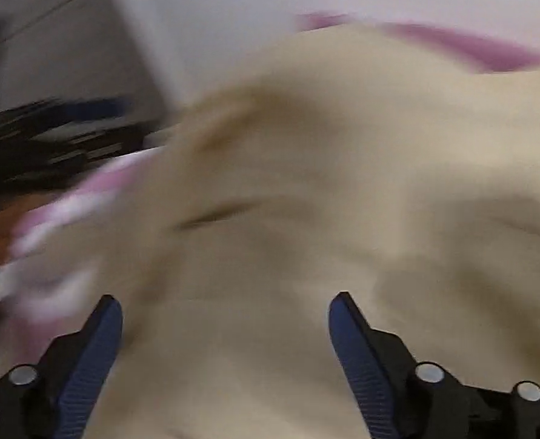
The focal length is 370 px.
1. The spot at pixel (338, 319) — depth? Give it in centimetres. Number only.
11.0
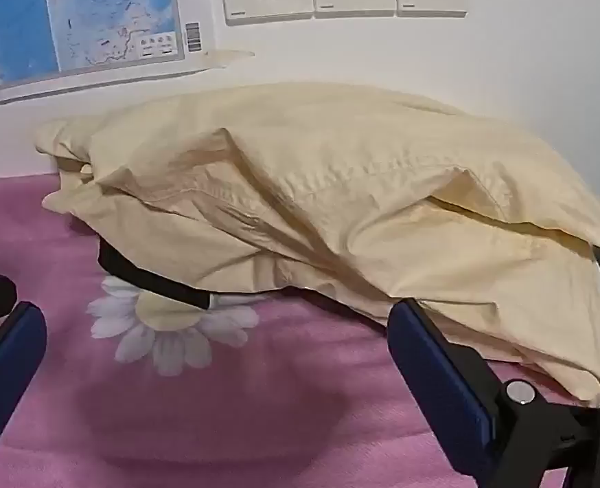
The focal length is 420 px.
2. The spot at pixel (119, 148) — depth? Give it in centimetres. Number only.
28.4
